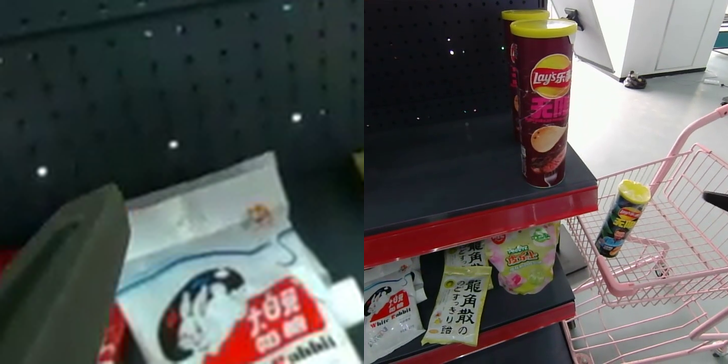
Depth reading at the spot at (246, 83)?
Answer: 604 mm
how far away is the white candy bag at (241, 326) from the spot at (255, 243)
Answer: 65 mm
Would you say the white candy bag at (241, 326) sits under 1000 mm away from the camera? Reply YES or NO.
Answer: YES
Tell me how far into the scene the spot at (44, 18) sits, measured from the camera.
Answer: 555 mm
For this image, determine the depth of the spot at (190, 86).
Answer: 599 mm
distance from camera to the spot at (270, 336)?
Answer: 498 mm
